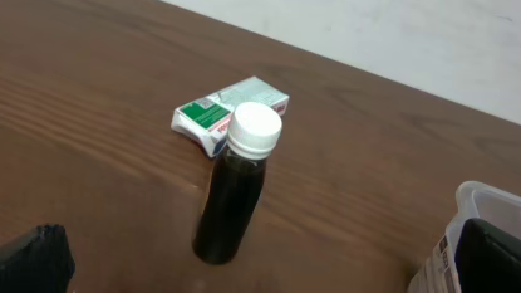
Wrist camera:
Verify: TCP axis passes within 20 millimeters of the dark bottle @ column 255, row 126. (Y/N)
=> N
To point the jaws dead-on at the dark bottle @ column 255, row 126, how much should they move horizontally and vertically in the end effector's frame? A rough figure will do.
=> 1 millimeter to the right, 44 millimeters down
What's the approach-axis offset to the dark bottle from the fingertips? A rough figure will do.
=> 129 millimeters
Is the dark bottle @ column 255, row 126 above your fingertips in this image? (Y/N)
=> Y
